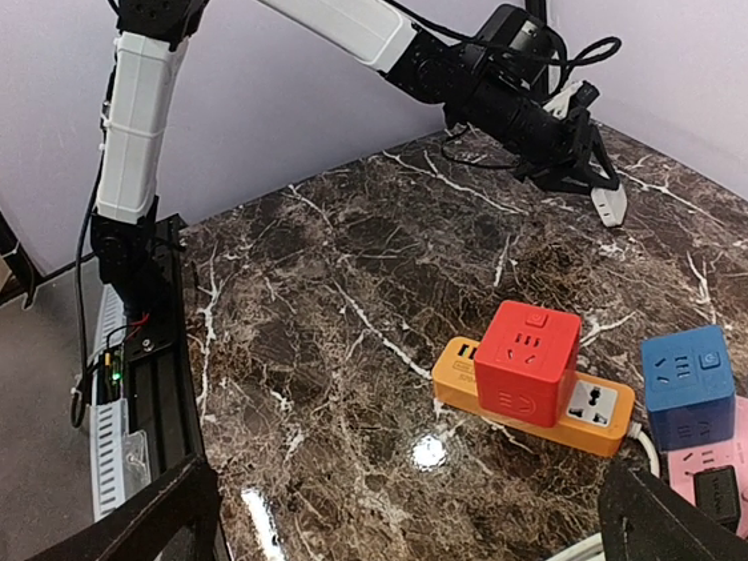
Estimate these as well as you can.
Q: If the arm jogs its gripper a bit to the left in the camera image, does that move it toward or away from the red cube socket?
A: away from
Q: If I poke the red cube socket on its left side, will it slide toward the centre of the photo?
A: no
